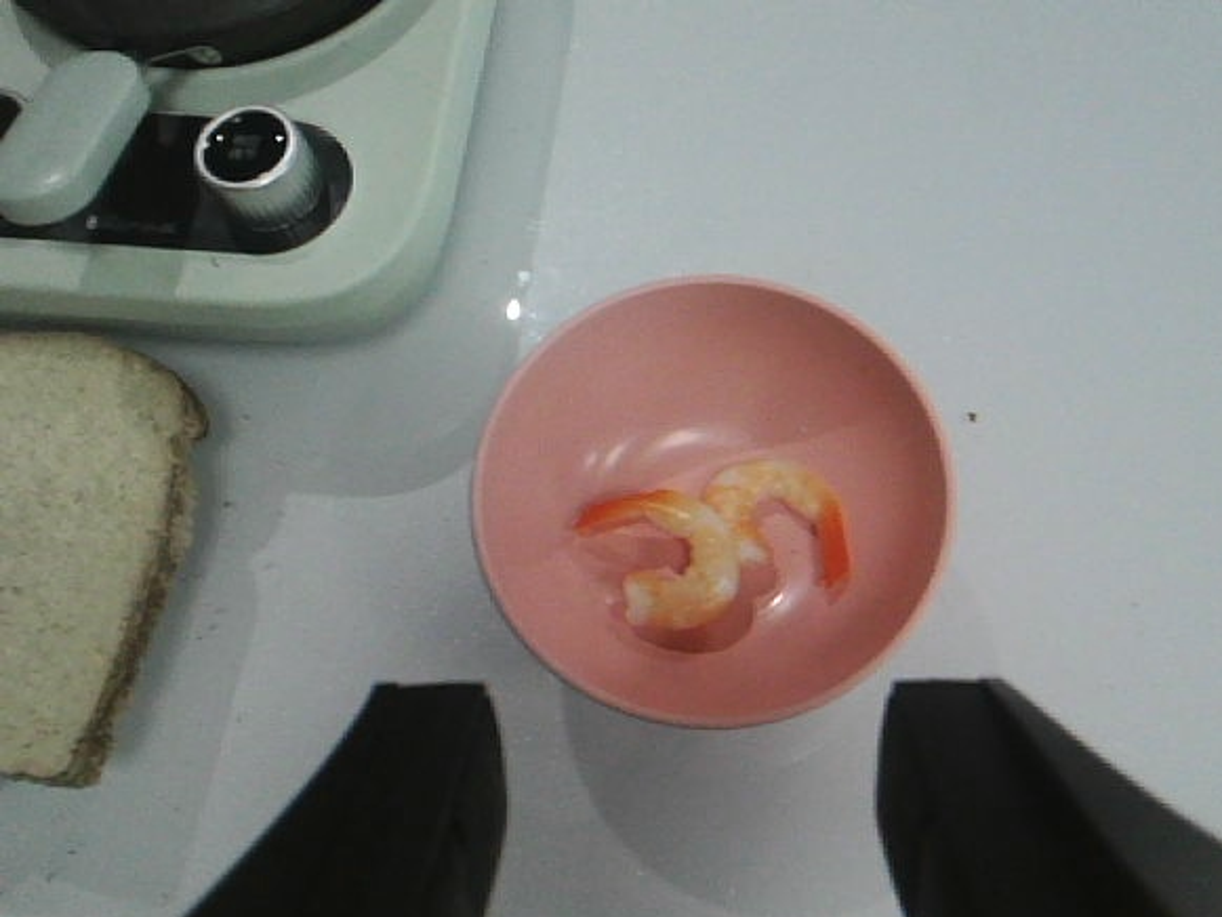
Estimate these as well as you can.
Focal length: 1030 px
- the pink bowl at (680, 379) how wide
- For the pink bowl at (680, 379), the width is 13.4 cm.
- what is distance of the pink bowl at (680, 379) to the camera
- The distance from the camera to the pink bowl at (680, 379) is 34.0 cm.
